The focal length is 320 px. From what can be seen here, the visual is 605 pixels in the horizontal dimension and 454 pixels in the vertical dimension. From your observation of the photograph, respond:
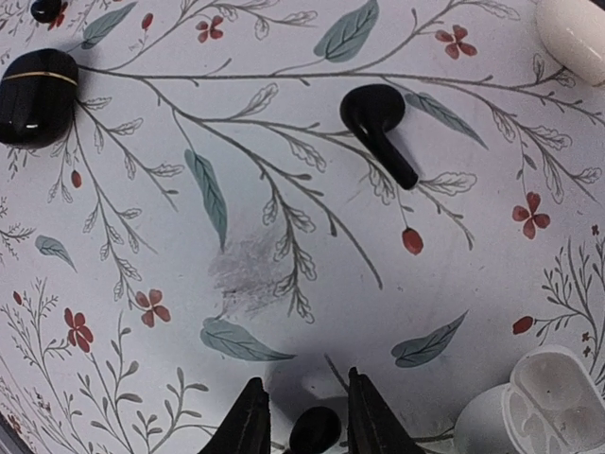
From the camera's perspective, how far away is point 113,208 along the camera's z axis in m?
0.106

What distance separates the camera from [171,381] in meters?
0.104

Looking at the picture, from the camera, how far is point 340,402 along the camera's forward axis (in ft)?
0.311

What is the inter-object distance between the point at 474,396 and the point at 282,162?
0.331 ft

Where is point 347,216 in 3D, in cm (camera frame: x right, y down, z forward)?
(1.3, -0.3, 9.4)

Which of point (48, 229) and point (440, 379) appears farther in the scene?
point (48, 229)

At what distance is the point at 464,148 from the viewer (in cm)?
8.9

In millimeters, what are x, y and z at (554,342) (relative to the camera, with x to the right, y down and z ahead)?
(88, 41, 84)

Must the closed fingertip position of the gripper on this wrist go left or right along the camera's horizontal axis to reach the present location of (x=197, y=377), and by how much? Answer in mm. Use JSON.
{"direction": "left", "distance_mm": 39}

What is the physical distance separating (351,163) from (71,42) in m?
0.147

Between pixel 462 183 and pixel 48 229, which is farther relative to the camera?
pixel 48 229

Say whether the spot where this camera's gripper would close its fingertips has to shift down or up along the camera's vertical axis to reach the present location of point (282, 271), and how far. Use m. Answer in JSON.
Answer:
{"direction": "up", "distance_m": 0.038}

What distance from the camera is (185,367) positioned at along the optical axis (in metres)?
0.102

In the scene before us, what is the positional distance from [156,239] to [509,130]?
12.3 centimetres

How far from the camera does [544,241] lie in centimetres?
8.5

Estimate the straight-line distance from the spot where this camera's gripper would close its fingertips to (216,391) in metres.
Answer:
0.033

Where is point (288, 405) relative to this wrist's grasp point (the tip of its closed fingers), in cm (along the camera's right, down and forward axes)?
(-0.6, 0.8, 0.4)

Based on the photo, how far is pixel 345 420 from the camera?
0.311 feet

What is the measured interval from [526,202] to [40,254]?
195 mm

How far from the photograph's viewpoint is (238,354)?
99mm

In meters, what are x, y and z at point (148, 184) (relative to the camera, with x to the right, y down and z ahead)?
(-0.054, -0.014, 0.103)

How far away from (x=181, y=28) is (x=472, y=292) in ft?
0.454

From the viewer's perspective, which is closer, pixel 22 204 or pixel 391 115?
pixel 391 115

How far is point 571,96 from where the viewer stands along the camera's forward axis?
82mm

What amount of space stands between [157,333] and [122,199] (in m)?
0.050
